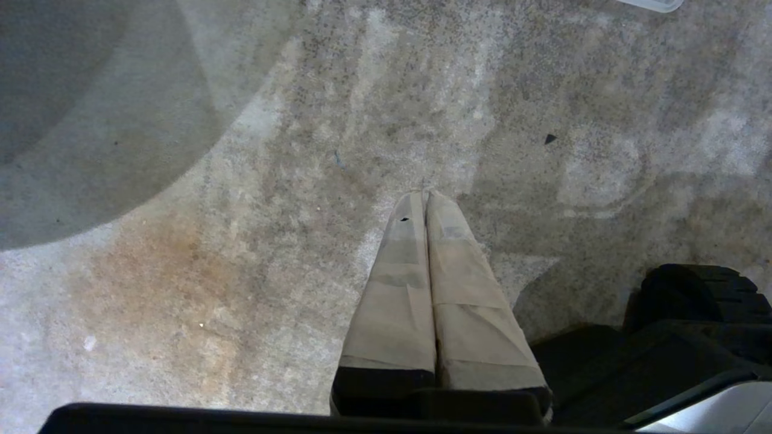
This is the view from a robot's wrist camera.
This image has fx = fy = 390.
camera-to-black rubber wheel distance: 15.7 in.
